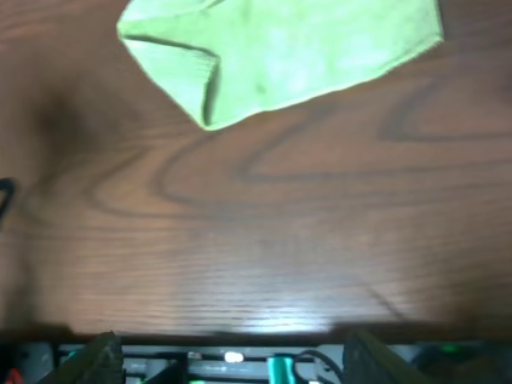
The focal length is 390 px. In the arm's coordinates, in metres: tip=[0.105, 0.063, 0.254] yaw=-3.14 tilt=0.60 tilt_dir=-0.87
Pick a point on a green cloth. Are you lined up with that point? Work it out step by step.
Green cloth: pixel (243, 56)
Where the gripper would land if it went straight down: (353, 262)
Error right in the picture ~ -0.102 m
Error up in the picture ~ 0.196 m
Picture right, in the arm's axes = (cos(yaw), sin(yaw)) = (cos(-3.14), sin(-3.14)) = (-1.000, -0.002)
Picture up, in the arm's axes = (-sin(yaw), cos(yaw)) = (0.002, -1.000)
Move = error right * picture right + error up * picture up = -0.102 * (-1.000, -0.002) + 0.196 * (0.002, -1.000) = (0.102, -0.196) m
Goal = tip + move = (0.105, 0.063) + (0.102, -0.196) = (0.207, -0.133) m
Length of the move = sqrt(0.102**2 + (-0.196)**2) = 0.221 m
Lined up (within 0.02 m)? 0.221 >= 0.02, so no
